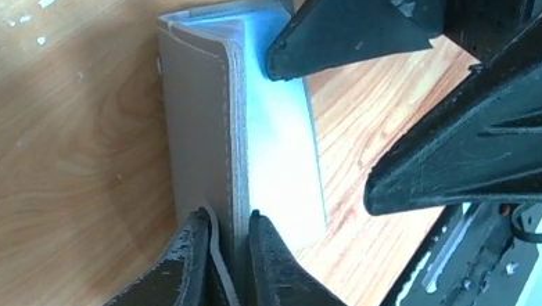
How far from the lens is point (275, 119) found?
0.23m

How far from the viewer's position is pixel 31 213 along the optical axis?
0.570 feet

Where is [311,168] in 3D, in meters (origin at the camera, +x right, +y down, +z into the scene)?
(0.016, 0.006, 0.251)

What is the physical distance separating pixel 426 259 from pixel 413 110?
3.48 inches

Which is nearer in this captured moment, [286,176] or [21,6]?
[21,6]

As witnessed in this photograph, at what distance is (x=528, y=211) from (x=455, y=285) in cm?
9.3

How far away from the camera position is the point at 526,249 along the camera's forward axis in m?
0.44

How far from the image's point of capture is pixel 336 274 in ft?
0.94

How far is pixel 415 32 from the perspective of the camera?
243 millimetres

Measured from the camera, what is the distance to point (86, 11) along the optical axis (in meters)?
0.18

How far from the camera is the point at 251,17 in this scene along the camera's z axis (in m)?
0.22

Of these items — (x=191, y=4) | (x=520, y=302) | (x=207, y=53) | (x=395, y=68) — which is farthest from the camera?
(x=520, y=302)

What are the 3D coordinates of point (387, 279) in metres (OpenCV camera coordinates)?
(0.061, 0.067, 0.321)

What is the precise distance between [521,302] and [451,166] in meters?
0.34

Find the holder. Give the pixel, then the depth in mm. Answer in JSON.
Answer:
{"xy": [203, 115], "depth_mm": 141}

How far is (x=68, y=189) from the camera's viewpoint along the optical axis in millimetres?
182

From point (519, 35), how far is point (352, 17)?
8.1cm

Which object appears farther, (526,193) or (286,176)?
(286,176)
